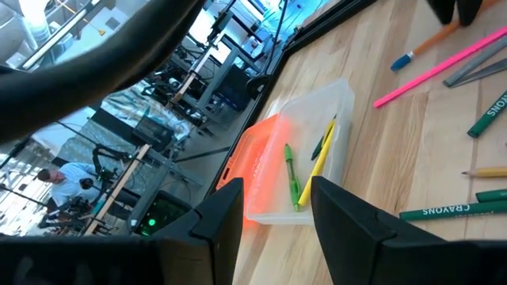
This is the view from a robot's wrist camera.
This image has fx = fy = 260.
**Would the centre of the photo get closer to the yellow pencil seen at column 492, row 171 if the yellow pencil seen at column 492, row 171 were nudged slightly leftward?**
yes

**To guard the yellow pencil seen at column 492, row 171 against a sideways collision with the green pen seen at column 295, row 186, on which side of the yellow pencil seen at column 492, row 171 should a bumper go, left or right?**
left

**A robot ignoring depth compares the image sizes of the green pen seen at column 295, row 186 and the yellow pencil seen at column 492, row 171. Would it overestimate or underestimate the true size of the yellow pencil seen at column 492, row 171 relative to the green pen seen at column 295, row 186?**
overestimate

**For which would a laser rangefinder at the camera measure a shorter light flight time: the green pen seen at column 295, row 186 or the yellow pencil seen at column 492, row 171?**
the yellow pencil

